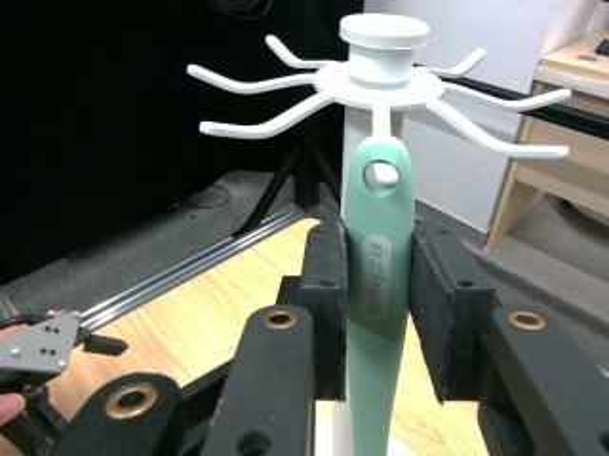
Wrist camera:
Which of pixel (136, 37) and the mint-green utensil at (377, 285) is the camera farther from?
pixel (136, 37)
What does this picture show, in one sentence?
Black gripper jaws are positioned on either side of a mint-green handle hanging on a white rack with curved hooks.
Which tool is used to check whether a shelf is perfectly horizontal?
A spirit level
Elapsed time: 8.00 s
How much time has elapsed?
The elapsed time is 8.00 seconds.
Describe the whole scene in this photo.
A black gripper reaches toward a mint-green utensil handle hanging from a white rack with several curved arms. The rack stands over a light wood-grain surface, with a metal rail and a dark backdrop behind it on the left. Part of a desk is visible on the right, and someone's fingers and a metal plate show at the left edge.
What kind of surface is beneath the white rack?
A light wood-grain surface
